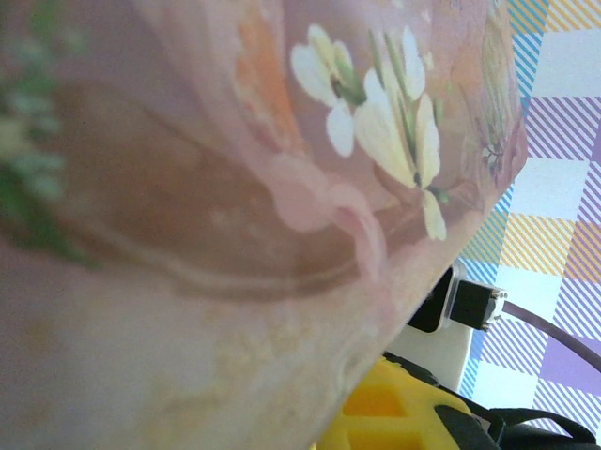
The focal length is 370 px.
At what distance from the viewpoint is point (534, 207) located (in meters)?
0.56

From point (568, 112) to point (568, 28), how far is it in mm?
115

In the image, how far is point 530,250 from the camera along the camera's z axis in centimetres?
57.7

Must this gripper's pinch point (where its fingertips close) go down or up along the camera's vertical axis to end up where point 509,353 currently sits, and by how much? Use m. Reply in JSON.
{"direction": "down", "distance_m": 0.180}

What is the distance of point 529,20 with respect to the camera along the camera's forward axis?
1.746ft

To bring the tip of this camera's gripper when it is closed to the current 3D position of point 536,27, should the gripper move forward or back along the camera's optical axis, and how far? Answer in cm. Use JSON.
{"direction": "forward", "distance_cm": 43.6}

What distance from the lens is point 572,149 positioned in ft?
1.74

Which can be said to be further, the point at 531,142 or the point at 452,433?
the point at 531,142

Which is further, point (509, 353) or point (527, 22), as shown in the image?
point (509, 353)

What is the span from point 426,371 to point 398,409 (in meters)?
0.13

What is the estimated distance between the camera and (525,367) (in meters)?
0.60

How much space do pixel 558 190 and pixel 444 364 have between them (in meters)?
0.49

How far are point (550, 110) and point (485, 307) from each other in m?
0.49

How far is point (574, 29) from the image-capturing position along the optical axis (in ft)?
1.67

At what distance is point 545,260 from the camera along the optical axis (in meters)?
0.57

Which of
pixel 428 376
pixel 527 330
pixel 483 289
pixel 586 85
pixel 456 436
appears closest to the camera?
pixel 456 436

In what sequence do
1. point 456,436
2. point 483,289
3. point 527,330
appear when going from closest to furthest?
point 456,436 → point 483,289 → point 527,330

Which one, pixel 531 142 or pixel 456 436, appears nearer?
pixel 456 436

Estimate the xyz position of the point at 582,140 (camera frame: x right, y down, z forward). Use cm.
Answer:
(41.3, -12.4, 52.4)

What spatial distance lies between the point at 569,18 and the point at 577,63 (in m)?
0.06

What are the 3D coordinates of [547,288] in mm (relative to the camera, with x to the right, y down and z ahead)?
(396, 98, 573)

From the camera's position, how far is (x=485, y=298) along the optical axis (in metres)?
0.19

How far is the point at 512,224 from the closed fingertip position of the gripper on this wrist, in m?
0.60

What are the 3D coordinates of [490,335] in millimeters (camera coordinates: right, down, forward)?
(333, 186, 623)

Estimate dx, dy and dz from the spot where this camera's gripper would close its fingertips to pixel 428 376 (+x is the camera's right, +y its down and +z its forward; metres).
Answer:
(0.062, 0.035, 0.079)

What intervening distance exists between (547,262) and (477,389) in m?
0.26

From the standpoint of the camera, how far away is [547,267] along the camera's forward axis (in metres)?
0.57
